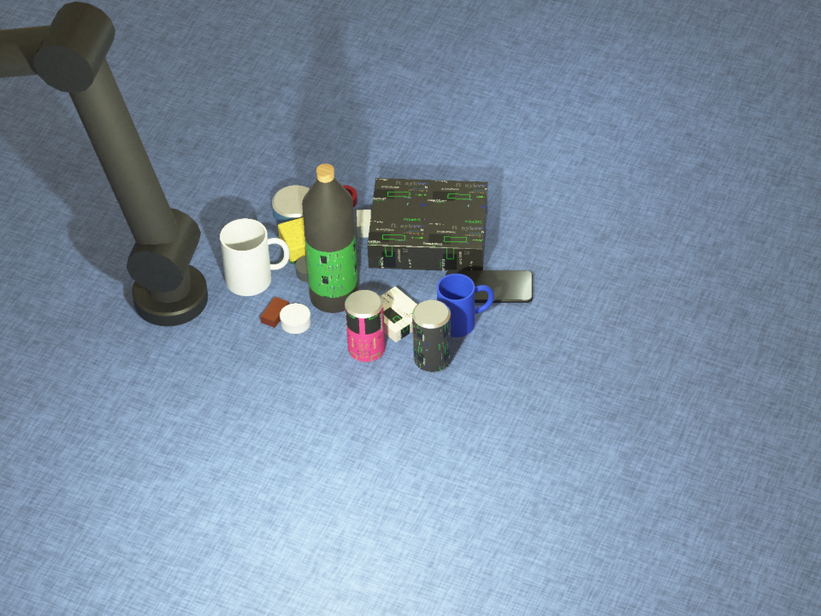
Operator: Please tell me the depth of the mug at column 248, row 257 as seen from the camera. [meters] Roughly is fine.
Robot: 4.2
Operator: Is the can at column 365, row 325 less than 8.4 m away from where the picture was taken?
Robot: yes
Operator: What's the distance to the spot at pixel column 77, row 57 from the camera position (meters)? Roughly is fine.
Robot: 3.8
Operator: Could you work out the distance between the can at column 365, row 325 and the box at column 428, row 224 (meters)? Roughly is fine.
Robot: 0.3
Operator: Work out how far the box at column 428, row 224 is from the camera's viewpoint. [meters] Roughly is fine.
Robot: 4.3
Operator: More than 3 m between the camera and the spot at pixel column 363, row 299?
Robot: yes
Operator: Checking: how far is the spot at pixel column 238, row 242 from my camera right now (meters)? Roughly is fine.
Robot: 4.3
